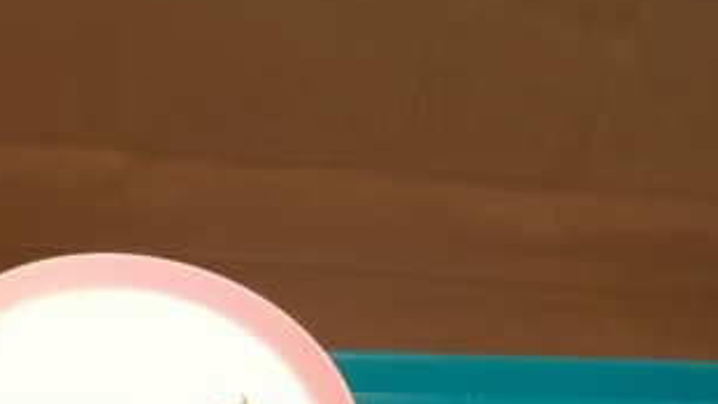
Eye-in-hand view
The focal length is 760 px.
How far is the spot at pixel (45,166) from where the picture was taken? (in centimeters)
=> 53.6 centimeters
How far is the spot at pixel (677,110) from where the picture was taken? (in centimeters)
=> 67.0 centimeters
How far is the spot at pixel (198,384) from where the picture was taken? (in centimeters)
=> 33.0 centimeters
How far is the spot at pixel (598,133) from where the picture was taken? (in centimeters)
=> 66.8 centimeters
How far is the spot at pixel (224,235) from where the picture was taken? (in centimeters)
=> 48.9 centimeters
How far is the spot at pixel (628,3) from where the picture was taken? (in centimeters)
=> 62.4 centimeters
